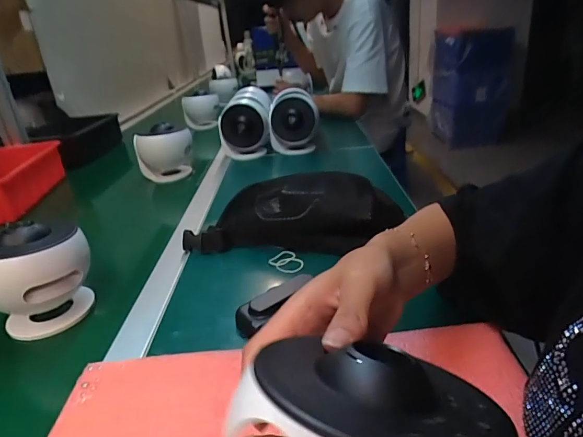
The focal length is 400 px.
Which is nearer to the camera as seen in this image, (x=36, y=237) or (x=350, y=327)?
(x=350, y=327)

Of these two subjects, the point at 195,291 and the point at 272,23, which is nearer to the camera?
the point at 195,291

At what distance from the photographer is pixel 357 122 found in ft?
4.126

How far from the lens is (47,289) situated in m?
0.429

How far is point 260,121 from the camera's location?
0.942 m

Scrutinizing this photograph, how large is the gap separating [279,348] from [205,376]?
0.196 metres

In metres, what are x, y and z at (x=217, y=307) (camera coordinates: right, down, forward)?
(-0.084, 0.100, 0.457)

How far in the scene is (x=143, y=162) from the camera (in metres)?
0.899

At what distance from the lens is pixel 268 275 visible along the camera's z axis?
0.506m

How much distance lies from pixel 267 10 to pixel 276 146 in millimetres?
470

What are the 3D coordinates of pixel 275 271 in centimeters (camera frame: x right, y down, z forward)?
(-2.0, 6.8, 51.6)

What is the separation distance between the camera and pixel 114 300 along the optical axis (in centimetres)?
113.2

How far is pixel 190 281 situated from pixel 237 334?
13.2 cm

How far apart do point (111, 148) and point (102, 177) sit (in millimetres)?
93

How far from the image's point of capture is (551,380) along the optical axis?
9.95 inches

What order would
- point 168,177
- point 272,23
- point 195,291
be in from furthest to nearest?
1. point 272,23
2. point 168,177
3. point 195,291

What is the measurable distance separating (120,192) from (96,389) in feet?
3.373

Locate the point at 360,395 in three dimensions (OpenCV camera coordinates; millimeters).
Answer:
(26, 66, 151)

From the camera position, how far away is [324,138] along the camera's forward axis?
1.165 metres

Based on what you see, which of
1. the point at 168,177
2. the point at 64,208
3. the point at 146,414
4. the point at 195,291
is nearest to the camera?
the point at 146,414

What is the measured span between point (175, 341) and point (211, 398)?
99 mm

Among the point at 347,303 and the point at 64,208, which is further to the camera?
the point at 64,208

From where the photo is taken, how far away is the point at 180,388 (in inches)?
13.56
